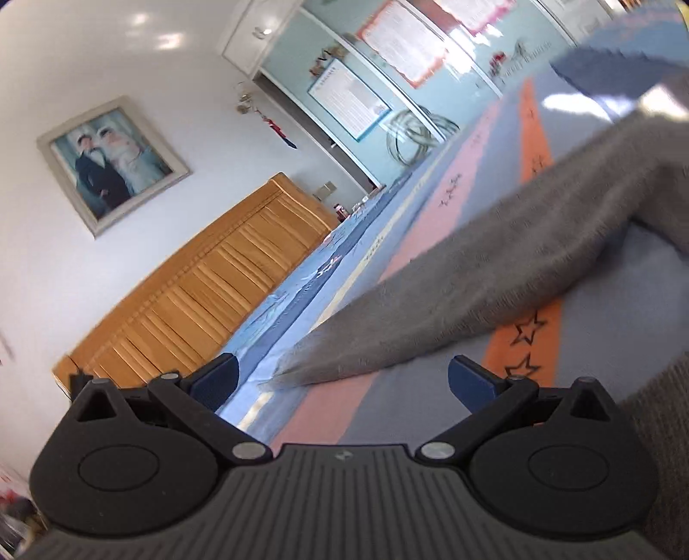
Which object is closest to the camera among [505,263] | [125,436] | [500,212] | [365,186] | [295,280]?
[125,436]

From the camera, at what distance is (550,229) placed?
19.0 cm

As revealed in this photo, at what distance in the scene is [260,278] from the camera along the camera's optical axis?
163.5 centimetres

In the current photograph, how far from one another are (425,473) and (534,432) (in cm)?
2.8

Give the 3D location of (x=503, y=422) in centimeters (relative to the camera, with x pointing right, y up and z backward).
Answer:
(3.9, -3.5, -6.7)

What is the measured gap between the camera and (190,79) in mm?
2045

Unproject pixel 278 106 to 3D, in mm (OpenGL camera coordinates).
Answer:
(-595, 1548, -2510)

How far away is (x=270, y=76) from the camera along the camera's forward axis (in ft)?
7.937

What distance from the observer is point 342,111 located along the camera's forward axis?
7.875 feet

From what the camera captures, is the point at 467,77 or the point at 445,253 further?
the point at 467,77

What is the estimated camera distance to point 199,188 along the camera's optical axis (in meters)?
1.819

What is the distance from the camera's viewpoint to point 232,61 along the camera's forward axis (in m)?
2.403

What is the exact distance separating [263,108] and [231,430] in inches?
111.74

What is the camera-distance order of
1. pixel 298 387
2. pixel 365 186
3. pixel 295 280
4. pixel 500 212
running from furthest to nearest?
pixel 365 186
pixel 295 280
pixel 298 387
pixel 500 212

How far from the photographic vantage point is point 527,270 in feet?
0.609

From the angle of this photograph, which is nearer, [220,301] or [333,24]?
[220,301]

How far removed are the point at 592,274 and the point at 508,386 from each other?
122mm

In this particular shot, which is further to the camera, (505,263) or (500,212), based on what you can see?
(500,212)

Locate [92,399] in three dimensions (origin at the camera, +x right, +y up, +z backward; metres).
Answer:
(-0.070, -0.033, -0.064)

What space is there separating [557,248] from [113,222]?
74.88 inches

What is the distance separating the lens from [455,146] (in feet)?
3.403

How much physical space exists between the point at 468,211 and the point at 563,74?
641 mm

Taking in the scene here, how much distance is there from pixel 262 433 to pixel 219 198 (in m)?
1.813
